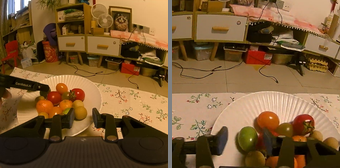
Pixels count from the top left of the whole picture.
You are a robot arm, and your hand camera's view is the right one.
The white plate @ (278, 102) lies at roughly 239 millimetres from the camera.
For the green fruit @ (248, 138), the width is 26 millimetres.
